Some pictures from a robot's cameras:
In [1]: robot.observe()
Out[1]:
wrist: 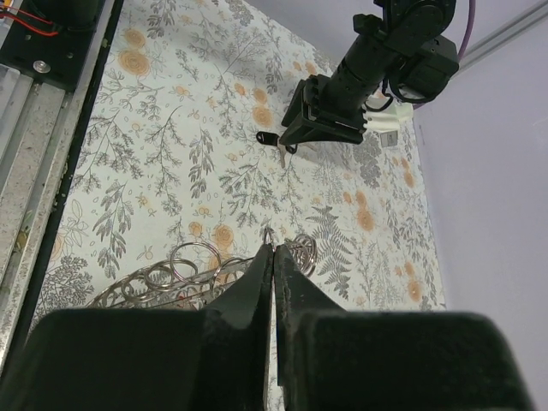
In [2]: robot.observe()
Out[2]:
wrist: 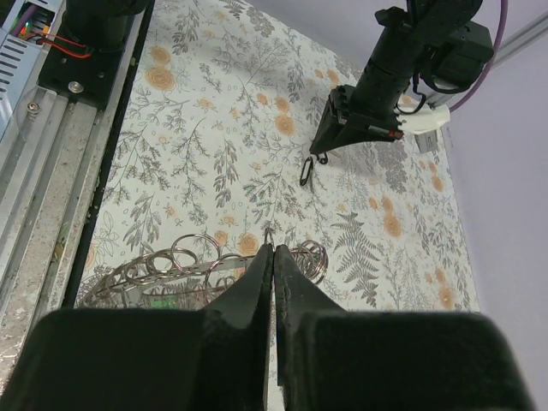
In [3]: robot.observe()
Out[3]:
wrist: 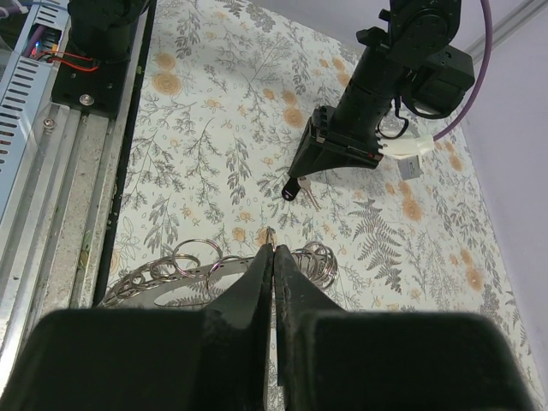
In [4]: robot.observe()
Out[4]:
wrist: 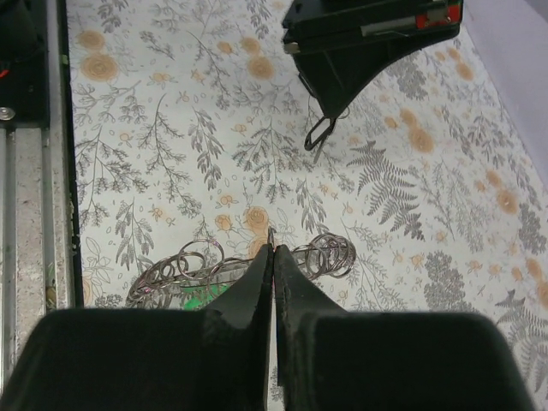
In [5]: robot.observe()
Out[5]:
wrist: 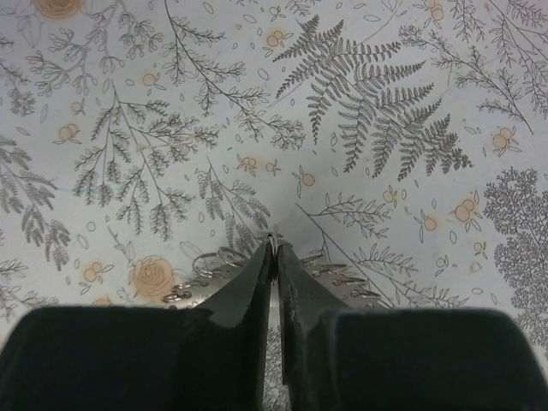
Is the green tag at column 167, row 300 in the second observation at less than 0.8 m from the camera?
Yes.
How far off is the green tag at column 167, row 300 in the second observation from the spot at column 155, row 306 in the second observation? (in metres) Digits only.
0.014
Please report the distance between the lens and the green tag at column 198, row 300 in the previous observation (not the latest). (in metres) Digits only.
0.333
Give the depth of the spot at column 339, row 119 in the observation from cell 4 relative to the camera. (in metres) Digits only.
0.475
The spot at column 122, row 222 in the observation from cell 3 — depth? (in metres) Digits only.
0.366
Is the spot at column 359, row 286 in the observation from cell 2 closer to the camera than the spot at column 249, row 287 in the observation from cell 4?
No.
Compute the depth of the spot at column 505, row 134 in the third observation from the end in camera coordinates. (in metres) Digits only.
0.723
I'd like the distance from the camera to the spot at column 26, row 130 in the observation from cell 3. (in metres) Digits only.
0.356
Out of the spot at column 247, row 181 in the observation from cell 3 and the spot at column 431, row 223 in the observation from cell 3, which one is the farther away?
spot at column 431, row 223 in the observation from cell 3
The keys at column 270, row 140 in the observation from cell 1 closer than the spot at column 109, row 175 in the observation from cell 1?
No.
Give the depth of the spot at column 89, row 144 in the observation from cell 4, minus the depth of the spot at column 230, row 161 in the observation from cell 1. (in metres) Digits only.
-0.124
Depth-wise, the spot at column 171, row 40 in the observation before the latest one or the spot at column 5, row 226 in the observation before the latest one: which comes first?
spot at column 5, row 226 in the observation before the latest one
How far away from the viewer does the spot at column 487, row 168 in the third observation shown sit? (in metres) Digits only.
0.749
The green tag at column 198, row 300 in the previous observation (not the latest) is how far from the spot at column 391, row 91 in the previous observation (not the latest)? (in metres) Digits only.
0.430
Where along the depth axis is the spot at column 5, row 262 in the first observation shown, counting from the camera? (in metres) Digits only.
0.291
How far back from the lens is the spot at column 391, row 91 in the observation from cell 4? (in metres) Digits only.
0.531
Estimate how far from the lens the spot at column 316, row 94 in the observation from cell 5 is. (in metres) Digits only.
0.238
